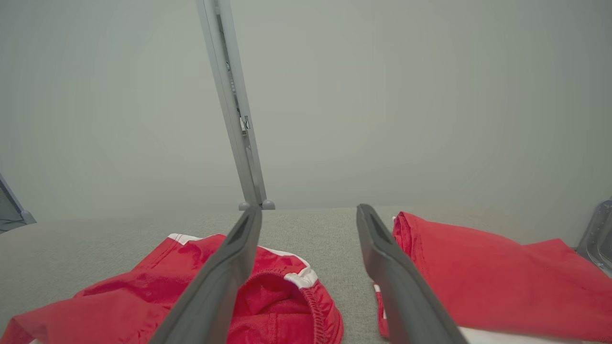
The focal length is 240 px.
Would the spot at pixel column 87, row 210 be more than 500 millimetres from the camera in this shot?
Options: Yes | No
Yes
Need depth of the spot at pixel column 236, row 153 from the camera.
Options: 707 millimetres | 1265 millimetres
707 millimetres
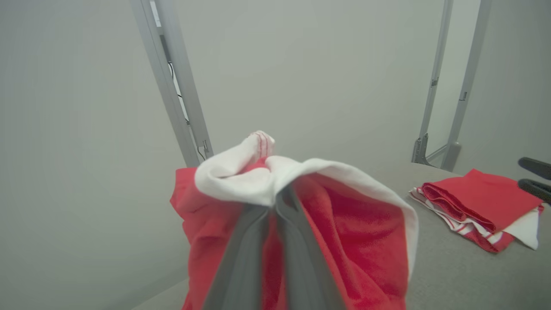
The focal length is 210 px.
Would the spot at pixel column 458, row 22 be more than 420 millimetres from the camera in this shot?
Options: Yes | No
Yes
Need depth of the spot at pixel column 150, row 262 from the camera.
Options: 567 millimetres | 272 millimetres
567 millimetres
